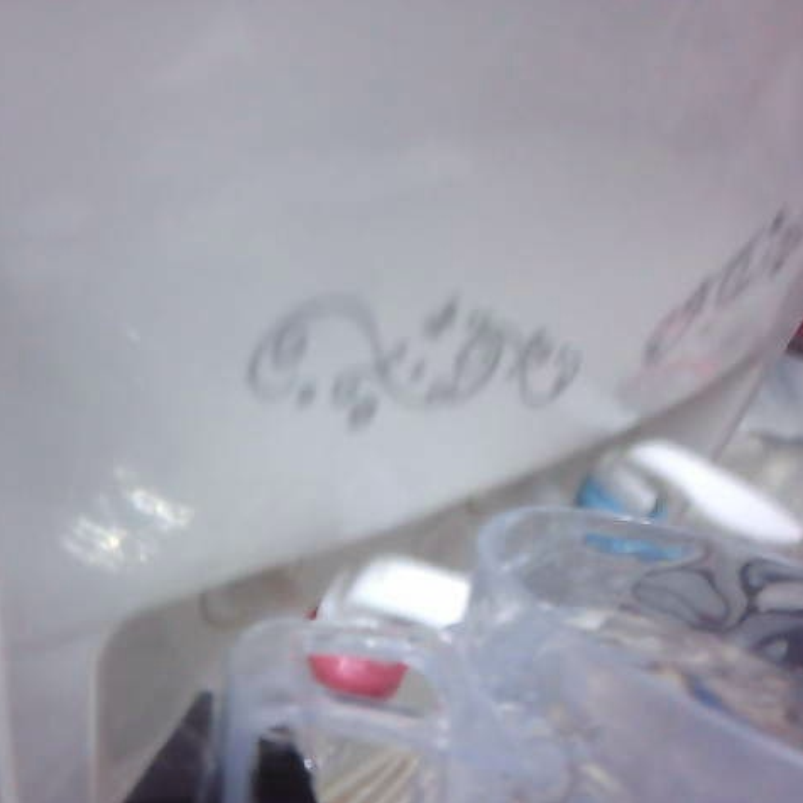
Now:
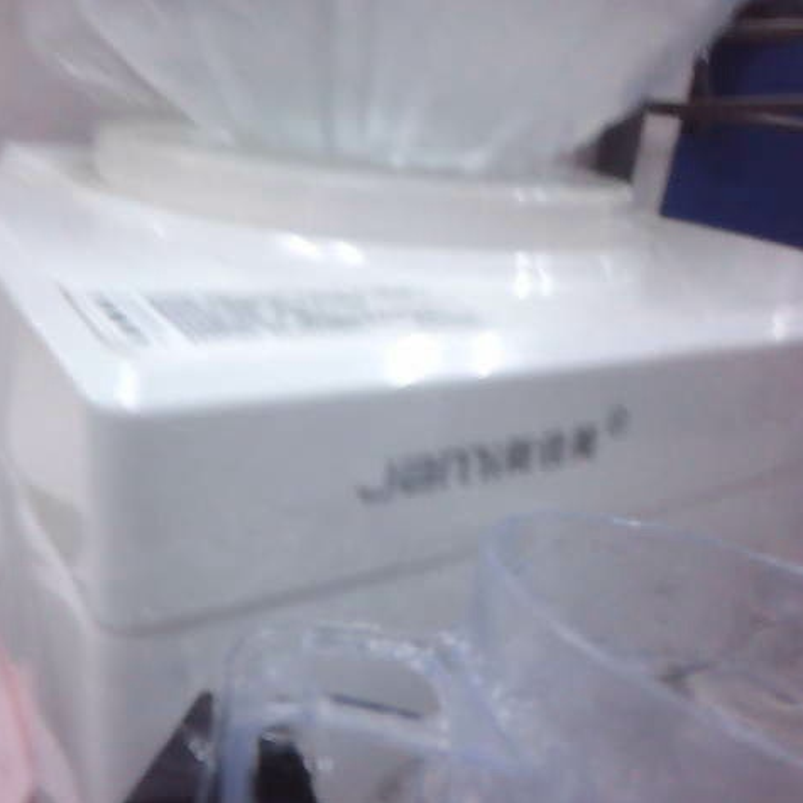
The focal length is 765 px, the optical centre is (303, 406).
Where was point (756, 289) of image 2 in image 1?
out of view
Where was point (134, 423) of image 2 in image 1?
moved
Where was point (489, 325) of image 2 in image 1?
out of view
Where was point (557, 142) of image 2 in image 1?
out of view
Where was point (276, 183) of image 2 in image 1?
out of view
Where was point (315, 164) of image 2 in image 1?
out of view
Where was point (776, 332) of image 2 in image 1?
out of view
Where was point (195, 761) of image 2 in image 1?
on the gripper
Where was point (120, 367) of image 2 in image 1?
out of view
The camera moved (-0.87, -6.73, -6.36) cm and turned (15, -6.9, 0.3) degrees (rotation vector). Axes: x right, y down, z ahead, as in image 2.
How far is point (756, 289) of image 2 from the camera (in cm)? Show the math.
Match in image 1: out of view, so can't triangulate
Depth by eye ≈ 23.7 cm
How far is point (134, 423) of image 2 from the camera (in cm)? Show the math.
Match in image 1: it moved, so can't triangulate
Depth by eye ≈ 11.3 cm
